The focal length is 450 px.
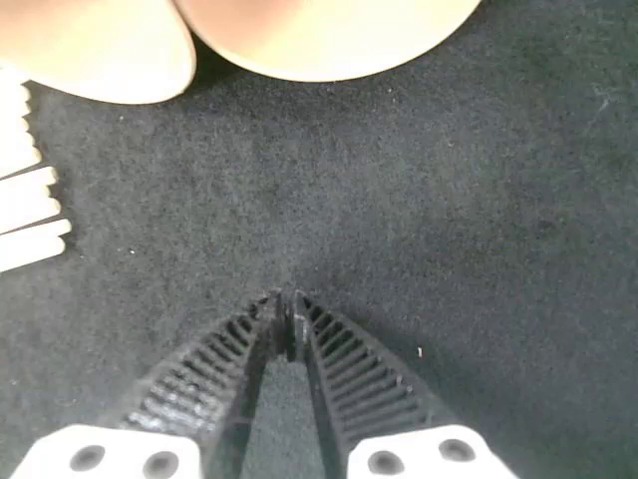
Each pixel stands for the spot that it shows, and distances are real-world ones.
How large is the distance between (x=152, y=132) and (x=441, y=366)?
11.5cm

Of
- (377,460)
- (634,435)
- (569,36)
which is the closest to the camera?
(377,460)

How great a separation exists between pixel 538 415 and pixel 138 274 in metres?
0.123

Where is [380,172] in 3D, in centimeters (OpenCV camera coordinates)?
(2.0, -1.8, 13.3)

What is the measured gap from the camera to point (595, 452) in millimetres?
118

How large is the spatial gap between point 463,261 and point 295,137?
0.061 meters

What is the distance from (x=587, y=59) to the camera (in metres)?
0.135

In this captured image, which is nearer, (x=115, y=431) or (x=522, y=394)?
(x=115, y=431)

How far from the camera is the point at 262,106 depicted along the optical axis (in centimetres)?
14.0

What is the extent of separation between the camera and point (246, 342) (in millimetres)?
105

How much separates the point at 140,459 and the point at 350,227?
81 mm

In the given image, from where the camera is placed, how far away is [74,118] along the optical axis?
152 millimetres

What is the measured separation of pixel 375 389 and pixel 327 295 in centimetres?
4.2

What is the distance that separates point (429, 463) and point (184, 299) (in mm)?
92

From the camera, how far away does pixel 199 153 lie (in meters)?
0.145

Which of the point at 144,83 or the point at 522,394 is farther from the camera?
the point at 144,83

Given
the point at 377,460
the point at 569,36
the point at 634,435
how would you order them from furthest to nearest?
the point at 569,36, the point at 634,435, the point at 377,460

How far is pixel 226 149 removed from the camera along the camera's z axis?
0.458 feet

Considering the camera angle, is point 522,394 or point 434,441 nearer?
point 434,441

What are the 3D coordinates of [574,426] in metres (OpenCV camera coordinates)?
(0.069, 0.051, 0.119)

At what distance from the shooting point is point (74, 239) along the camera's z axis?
0.148 meters

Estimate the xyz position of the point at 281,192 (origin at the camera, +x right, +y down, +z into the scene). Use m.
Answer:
(-0.010, -0.012, 0.135)

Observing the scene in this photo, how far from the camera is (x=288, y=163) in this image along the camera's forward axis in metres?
0.136
